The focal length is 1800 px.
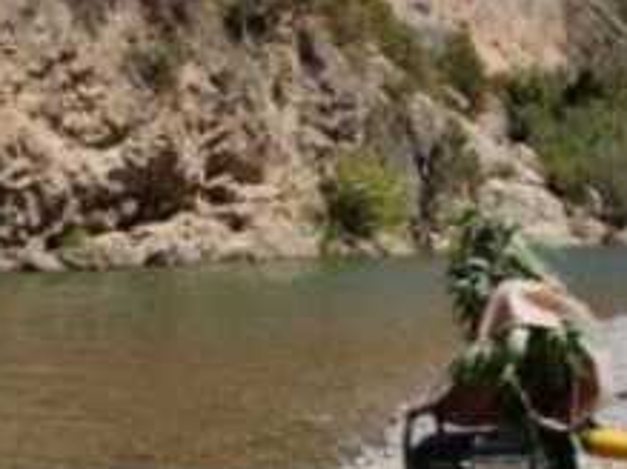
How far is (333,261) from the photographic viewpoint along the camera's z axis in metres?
54.0

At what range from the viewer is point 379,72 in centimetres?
6666

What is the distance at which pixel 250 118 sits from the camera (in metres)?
55.0

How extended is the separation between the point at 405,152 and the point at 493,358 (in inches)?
2191

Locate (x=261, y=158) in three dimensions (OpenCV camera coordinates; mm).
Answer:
(-1573, -2333, 55472)

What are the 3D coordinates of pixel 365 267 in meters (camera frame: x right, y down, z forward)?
(1.44, 0.91, 49.97)

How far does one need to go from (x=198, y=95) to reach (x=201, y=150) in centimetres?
161

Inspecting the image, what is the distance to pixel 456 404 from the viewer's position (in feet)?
32.2

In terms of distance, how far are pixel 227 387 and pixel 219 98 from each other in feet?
114

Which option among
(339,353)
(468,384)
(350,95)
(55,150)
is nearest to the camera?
(468,384)

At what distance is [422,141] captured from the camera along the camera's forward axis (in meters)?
66.5

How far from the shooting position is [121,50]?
50823 mm

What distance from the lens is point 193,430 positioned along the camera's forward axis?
1639 centimetres

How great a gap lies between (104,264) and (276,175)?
8885 millimetres

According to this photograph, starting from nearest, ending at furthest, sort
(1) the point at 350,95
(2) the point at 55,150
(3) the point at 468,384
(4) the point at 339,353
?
(3) the point at 468,384
(4) the point at 339,353
(2) the point at 55,150
(1) the point at 350,95

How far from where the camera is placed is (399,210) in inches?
2369

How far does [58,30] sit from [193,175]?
20.6 feet

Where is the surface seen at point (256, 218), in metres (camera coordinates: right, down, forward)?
(-1.73, -0.48, 54.97)

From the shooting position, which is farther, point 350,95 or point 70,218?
point 350,95

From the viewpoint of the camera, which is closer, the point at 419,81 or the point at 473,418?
the point at 473,418

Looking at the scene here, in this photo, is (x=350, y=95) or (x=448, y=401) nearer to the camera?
(x=448, y=401)

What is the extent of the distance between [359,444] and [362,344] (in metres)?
9.57

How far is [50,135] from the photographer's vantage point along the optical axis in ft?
158
